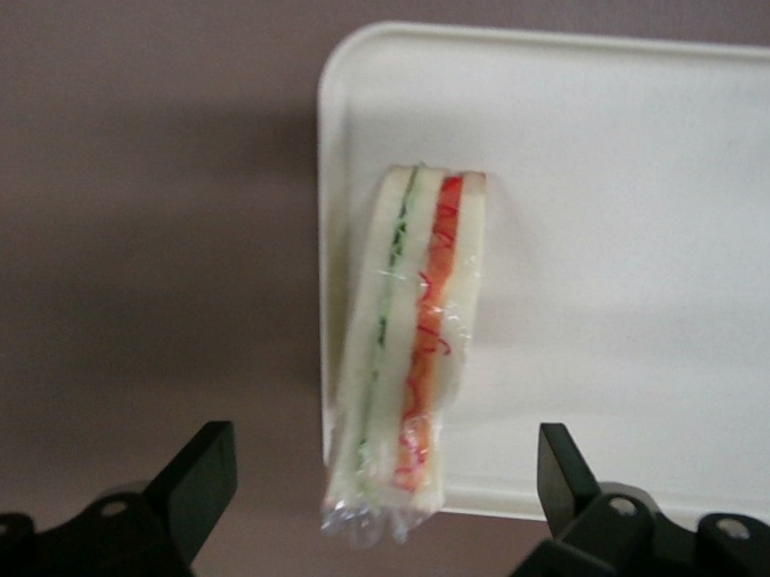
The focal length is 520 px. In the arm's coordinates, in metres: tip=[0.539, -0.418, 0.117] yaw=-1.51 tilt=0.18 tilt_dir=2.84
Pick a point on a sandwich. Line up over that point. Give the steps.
Sandwich: at (404, 362)
Spot straight below the gripper: (403, 368)
Error right in the image ≈ 0.000 m
Error up in the image ≈ 0.002 m
Image right, in the arm's axes = (cos(yaw), sin(yaw)) = (cos(-1.51), sin(-1.51)) = (0.061, -0.998)
Image up, in the arm's axes = (-sin(yaw), cos(yaw)) = (0.998, 0.061)
Move = error right × image right + error up × image up = 0.000 × (0.061, -0.998) + 0.002 × (0.998, 0.061) = (0.002, 0.000) m
New position = tip + move = (0.539, -0.418) + (0.002, 0.000) = (0.541, -0.418) m
Length of the move = √(0.002² + 0.000²) = 0.002 m
Lined up before moving (within 0.02 m)? 0.002 < 0.02, so yes
